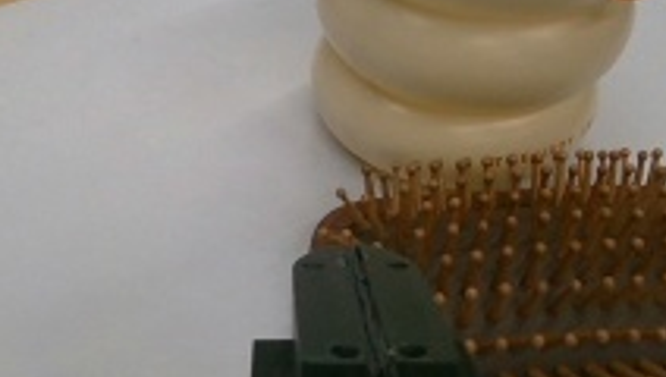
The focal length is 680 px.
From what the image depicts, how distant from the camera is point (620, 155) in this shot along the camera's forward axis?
0.216 meters

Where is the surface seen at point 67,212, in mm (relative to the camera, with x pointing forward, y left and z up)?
(227, 91, -8)

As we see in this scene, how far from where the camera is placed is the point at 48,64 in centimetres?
28.8

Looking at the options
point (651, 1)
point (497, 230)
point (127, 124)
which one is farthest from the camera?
point (651, 1)

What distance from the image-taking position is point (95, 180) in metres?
0.239

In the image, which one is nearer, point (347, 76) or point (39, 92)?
point (347, 76)

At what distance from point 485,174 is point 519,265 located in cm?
3.4

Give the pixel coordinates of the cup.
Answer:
(479, 29)

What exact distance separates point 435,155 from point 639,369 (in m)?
0.090

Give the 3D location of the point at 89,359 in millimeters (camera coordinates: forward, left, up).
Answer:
(185, 69, -48)

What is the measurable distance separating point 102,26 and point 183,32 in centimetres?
3.7

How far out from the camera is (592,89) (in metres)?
0.243

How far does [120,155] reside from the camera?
0.249 meters

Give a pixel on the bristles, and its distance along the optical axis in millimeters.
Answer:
(573,278), 188 millimeters

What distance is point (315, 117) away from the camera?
27.3 centimetres

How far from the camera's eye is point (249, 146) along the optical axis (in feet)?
0.845

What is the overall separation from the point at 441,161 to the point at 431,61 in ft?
0.116

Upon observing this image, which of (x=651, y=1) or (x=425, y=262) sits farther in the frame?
(x=651, y=1)

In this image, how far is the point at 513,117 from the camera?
22.4cm
